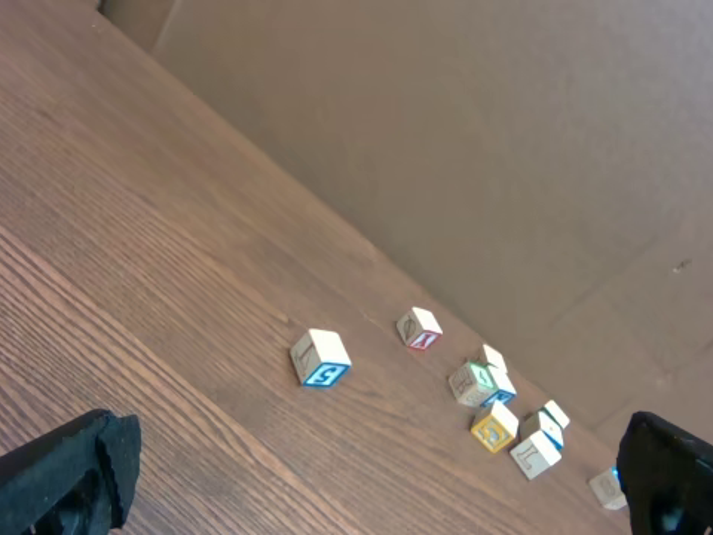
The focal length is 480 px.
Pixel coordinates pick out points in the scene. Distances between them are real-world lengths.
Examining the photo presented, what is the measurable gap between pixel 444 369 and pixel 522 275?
0.611 ft

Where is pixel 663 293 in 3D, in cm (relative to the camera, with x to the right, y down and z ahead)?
(36.9, 3.1, 57.1)

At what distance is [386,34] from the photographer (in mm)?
577

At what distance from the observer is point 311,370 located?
0.349 meters

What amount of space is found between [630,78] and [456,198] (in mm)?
227

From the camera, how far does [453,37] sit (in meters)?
0.555

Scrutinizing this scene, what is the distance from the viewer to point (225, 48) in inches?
25.40

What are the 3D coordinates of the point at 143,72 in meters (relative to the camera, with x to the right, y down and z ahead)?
(-0.262, -0.240, 0.593)

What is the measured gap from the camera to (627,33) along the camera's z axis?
0.502m

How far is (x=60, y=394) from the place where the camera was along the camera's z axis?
0.242 meters

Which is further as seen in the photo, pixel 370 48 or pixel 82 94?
pixel 370 48

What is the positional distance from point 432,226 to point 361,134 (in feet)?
0.494

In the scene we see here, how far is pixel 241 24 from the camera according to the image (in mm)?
628

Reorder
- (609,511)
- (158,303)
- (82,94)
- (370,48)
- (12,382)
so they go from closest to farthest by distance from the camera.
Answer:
(12,382) → (158,303) → (82,94) → (609,511) → (370,48)

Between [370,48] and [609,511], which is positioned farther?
[370,48]

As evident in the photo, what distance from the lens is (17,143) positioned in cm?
35.7

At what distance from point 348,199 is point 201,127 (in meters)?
0.205

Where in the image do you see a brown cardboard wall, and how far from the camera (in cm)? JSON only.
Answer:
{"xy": [554, 149], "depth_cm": 55.8}
